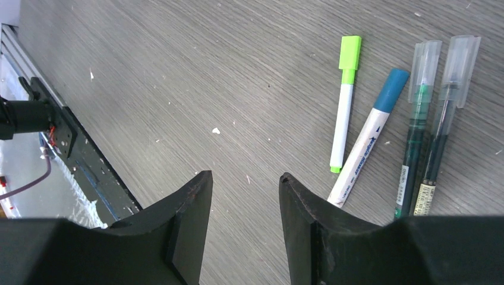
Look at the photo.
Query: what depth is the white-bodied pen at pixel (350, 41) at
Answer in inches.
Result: 7.4 inches
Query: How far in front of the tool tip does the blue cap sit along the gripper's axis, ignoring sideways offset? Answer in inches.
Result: 2.6 inches
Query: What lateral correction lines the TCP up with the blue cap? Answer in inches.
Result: right: 4.2 inches
